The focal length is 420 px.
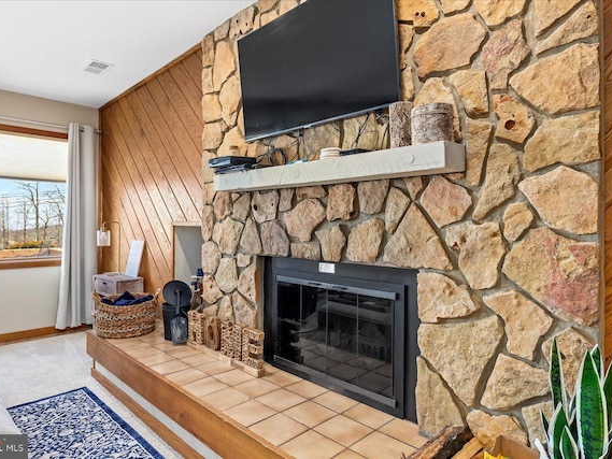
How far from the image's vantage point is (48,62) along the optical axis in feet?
11.2

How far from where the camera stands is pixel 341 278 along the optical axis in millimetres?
2186

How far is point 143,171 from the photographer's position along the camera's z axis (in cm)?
402

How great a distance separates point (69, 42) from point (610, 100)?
332 centimetres

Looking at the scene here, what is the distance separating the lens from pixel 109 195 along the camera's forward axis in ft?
15.3

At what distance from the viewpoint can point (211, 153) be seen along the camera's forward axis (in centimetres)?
296

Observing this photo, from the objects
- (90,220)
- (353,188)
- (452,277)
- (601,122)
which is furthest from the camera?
(90,220)

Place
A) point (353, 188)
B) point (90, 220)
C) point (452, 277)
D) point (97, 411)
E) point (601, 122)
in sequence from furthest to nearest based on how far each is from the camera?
point (90, 220), point (97, 411), point (353, 188), point (452, 277), point (601, 122)

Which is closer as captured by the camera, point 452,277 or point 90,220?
point 452,277

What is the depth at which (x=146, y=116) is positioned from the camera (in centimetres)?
394

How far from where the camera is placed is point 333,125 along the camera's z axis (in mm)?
2165

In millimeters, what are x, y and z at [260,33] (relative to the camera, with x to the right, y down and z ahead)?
(-259, -1120, 2384)

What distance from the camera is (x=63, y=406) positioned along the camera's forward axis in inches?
107

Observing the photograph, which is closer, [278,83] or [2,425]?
[2,425]

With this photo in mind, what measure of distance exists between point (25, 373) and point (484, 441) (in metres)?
3.43

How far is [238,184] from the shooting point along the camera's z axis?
247 centimetres

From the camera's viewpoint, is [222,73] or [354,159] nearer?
[354,159]

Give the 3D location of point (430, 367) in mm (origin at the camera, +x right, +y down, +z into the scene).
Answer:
(528, 584, 1782)

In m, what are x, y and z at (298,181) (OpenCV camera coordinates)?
(-0.04, -0.24, 2.09)

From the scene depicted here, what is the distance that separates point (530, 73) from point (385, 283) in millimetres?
1038

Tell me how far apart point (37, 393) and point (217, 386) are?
1.59 m

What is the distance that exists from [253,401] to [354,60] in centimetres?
174

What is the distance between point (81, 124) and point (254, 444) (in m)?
4.20
